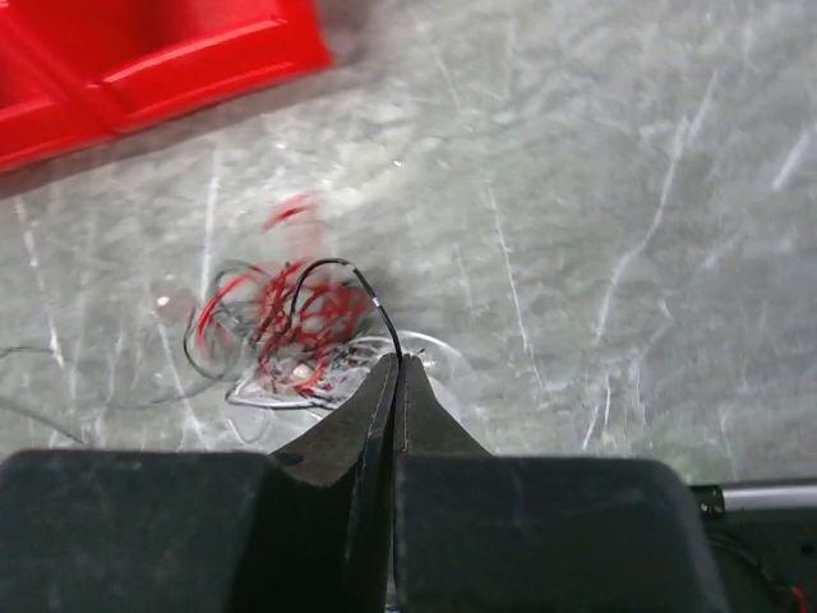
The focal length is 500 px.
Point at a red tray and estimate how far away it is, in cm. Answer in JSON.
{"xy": [137, 63], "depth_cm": 22.4}
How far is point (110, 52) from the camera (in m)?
0.23
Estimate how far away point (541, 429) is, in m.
0.26
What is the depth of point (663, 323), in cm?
24.0
